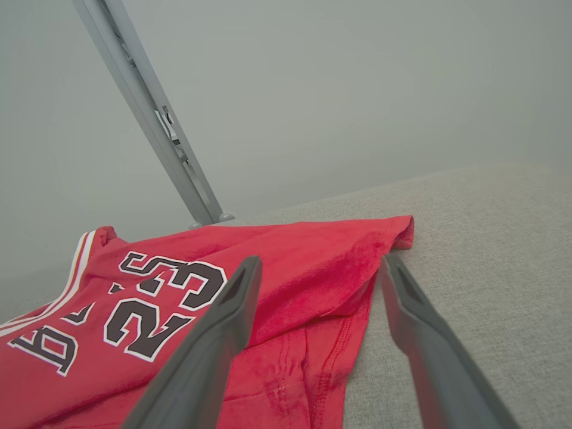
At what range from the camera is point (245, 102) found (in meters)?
0.576

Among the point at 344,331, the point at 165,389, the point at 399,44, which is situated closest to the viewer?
the point at 165,389

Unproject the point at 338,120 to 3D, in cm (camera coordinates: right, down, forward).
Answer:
(10.4, -18.7, 57.6)

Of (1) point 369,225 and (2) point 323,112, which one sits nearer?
(1) point 369,225

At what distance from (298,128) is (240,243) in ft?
1.238

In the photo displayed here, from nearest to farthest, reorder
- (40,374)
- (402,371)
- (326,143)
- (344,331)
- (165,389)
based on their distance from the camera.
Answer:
1. (165,389)
2. (402,371)
3. (344,331)
4. (40,374)
5. (326,143)

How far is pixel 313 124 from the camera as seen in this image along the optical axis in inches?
23.08

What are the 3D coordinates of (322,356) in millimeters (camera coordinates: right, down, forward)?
(23, 88, 179)

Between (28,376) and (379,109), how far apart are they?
1.942ft

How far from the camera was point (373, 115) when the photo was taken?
564 mm

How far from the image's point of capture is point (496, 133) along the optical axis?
1.832 feet

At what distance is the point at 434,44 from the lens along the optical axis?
1.601 ft

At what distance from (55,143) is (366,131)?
640 millimetres

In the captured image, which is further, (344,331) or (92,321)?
(92,321)

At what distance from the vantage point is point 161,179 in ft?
2.205

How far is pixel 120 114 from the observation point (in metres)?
0.602

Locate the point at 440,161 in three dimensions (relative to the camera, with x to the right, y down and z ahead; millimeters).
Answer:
(331, -113, 602)

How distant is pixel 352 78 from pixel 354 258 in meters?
0.430

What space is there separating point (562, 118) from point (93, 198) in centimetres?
102.1

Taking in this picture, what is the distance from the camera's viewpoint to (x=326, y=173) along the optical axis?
2.103ft

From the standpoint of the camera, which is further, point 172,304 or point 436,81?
point 436,81

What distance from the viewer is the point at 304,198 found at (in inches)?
26.67

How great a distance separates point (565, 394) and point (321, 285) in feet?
0.483
